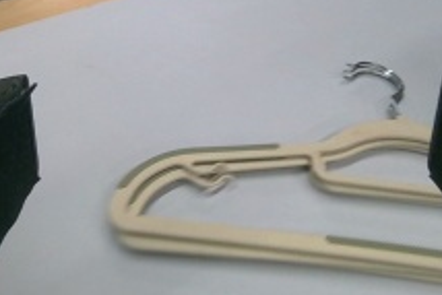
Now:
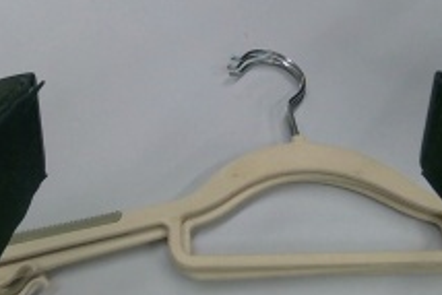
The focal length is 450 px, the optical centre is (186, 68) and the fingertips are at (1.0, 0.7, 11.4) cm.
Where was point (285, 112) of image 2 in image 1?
[387, 106]
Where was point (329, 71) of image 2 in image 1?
[421, 82]
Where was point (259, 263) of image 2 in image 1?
[376, 185]
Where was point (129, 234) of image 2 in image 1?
[284, 158]
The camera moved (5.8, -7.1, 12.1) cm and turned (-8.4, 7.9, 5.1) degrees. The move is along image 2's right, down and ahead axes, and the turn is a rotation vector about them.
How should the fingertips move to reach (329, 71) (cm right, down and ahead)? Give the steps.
Same point in image 1: (421, 82)
Lens distortion: small
Without the rotation = (421, 82) rotated by (8.4, -7.9, -5.1) degrees = (346, 0)
Parallax in y = 0 − 71 = -71 px
Pixels from centre = 0 − 68 = -68 px
Depth = (focal length × move down − pixels from centre × move ahead) / parallax = (450 × (-7.1) − (-68) × 12.1) / (-71) = (-3195 − (-822.8)) / (-71) = -2372.2 / (-71) = 33.4 cm
Right of the camera = (x − centre x) × depth / focal length = (329 − 186) × 33.4 / 450 = 10.6 cm
Down from the camera = (y − centre y) × depth / focal length = (71 − 68) × 33.4 / 450 = 0.2 cm
From the fingertips = (right, down, depth) − fingertips = (10.6, 0.2, 33.4) − (1.0, 0.7, 11.4) = (9.6, -0.5, 22.0) cm
Would closing now pinch that exact spot? no
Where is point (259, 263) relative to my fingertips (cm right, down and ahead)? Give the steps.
Same point in image 1: (376, 185)
Lens distortion: small
Without the rotation = (376, 185) rotated by (8.4, -7.9, -5.1) degrees = (309, 100)
Parallax in y = 100 − 263 = -163 px
Pixels from centre = 100 − 68 = 32 px
Depth = (focal length × move down − pixels from centre × move ahead) / parallax = (450 × (-7.1) − 32 × 12.1) / (-163) = (-3195 − 387.2) / (-163) = -3582.2 / (-163) = 22.0 cm
Right of the camera = (x − centre x) × depth / focal length = (259 − 186) × 22.0 / 450 = 3.6 cm
Down from the camera = (y − centre y) × depth / focal length = (263 − 68) × 22.0 / 450 = 9.5 cm
From the fingertips = (right, down, depth) − fingertips = (3.6, 9.5, 22.0) − (1.0, 0.7, 11.4) = (2.6, 8.8, 10.6) cm
Would closing now pinch that exact spot? no
